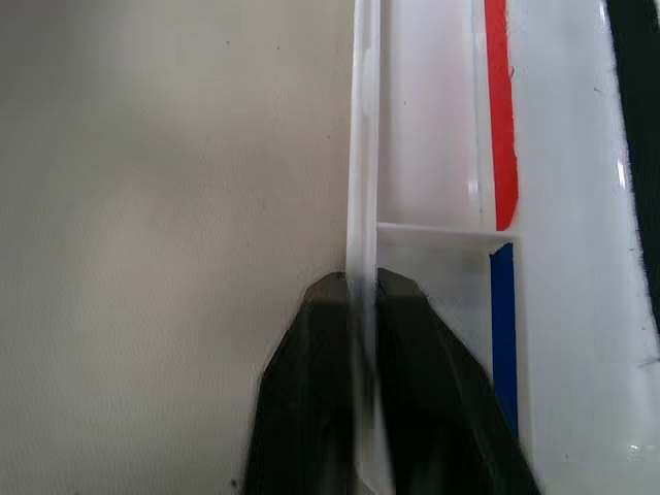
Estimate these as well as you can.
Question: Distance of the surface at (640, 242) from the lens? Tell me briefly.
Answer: The surface at (640, 242) appears at a camera distance of 11.4 centimeters.

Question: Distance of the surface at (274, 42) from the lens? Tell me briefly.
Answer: The surface at (274, 42) appears at a camera distance of 11.6 centimeters.

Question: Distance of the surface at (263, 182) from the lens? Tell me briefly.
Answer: The surface at (263, 182) appears at a camera distance of 10.8 centimeters.

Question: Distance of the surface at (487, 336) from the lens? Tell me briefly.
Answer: The surface at (487, 336) appears at a camera distance of 10.0 centimeters.

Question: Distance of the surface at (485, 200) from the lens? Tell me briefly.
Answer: The surface at (485, 200) appears at a camera distance of 11.2 centimeters.

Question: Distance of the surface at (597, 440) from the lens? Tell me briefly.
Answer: The surface at (597, 440) appears at a camera distance of 9.8 centimeters.

